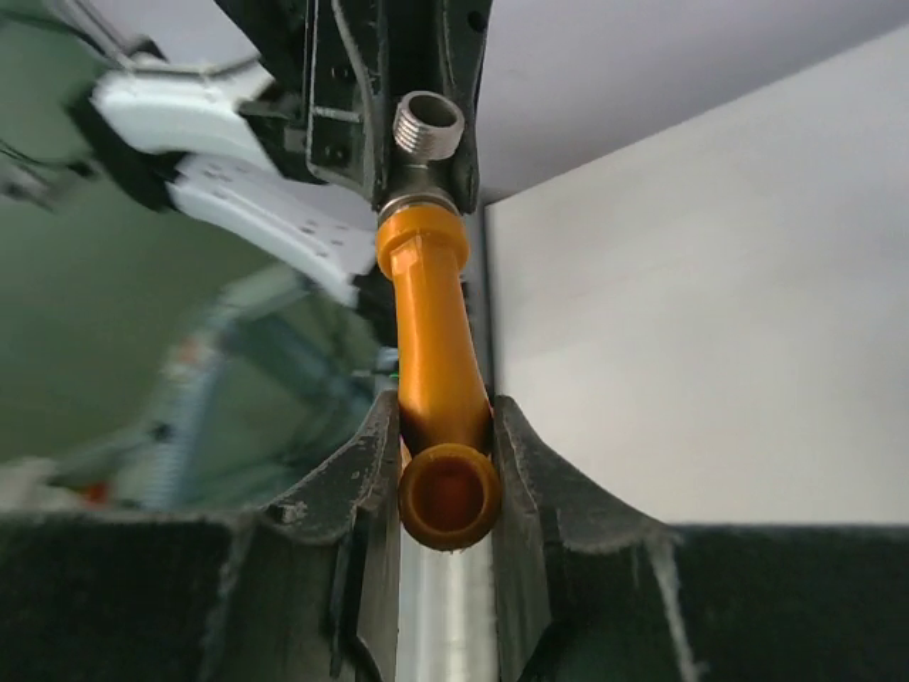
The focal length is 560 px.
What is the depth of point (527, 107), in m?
0.74
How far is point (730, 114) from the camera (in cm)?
61.8
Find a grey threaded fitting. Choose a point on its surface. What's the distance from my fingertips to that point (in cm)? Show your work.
Where the fingertips would meet: at (452, 403), depth ≈ 14.9 cm
Grey threaded fitting: at (428, 117), depth ≈ 16.9 cm
Ahead = object depth − fingertip depth = 16.9 − 14.9 = 2.0 cm
Right of the fingertips ≈ -0.8 cm
Down from the fingertips ≈ -8.5 cm
Distance = √(ahead² + right² + down²) = √(2.0² + (-0.8)² + (-8.5)²) = 8.8 cm
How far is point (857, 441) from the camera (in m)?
0.37
